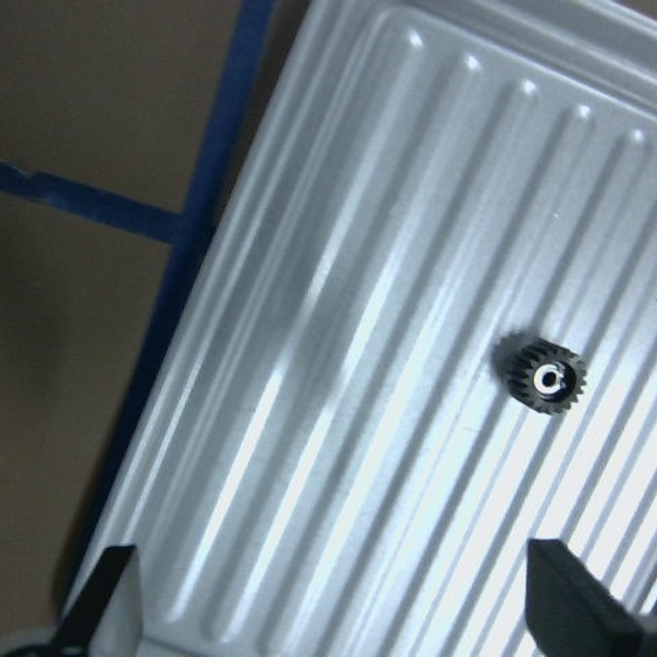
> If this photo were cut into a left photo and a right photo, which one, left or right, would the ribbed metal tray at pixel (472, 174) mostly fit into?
right
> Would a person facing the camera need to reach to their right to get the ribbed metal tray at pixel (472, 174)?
no
